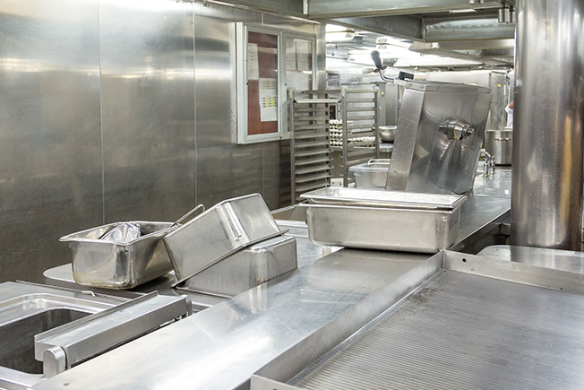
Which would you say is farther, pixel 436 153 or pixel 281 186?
pixel 281 186

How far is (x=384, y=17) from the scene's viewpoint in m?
7.00

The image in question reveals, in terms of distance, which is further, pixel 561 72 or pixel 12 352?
pixel 561 72

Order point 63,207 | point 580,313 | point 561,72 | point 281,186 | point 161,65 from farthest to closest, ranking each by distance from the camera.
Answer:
point 281,186, point 161,65, point 63,207, point 561,72, point 580,313

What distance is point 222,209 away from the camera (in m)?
1.87

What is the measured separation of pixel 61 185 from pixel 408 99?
218 cm

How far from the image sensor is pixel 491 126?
9309 mm

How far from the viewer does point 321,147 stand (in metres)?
6.73

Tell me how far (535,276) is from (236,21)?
13.2 ft

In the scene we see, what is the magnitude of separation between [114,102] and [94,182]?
528mm

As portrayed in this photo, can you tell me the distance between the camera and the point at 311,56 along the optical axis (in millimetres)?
6737

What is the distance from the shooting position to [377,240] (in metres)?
2.20

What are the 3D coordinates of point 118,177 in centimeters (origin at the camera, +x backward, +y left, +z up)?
(-442, 109, 11)

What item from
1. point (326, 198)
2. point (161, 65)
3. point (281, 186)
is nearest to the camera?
point (326, 198)

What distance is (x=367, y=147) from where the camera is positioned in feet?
22.5

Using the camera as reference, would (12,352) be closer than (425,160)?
Yes

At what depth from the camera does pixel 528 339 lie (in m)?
1.49

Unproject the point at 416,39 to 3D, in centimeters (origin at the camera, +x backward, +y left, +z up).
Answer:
(-767, -134, 169)

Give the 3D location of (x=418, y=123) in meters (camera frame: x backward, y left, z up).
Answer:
(-2.81, -0.50, 0.28)

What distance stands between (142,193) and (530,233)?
8.68 ft

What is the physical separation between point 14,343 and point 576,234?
2125mm

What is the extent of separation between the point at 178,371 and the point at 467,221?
6.63ft

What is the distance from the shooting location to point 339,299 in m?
1.73
